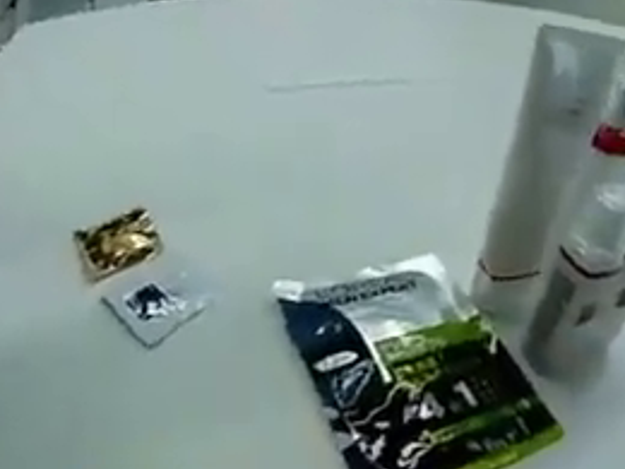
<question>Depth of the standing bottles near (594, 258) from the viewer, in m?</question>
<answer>Estimated at 0.217 m.</answer>
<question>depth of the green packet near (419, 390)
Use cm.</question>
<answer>About 26.1 cm.</answer>
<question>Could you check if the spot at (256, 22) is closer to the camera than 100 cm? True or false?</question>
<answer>true</answer>
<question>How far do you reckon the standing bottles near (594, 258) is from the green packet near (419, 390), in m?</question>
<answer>~0.117 m</answer>
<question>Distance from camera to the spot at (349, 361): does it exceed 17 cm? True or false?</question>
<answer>true</answer>
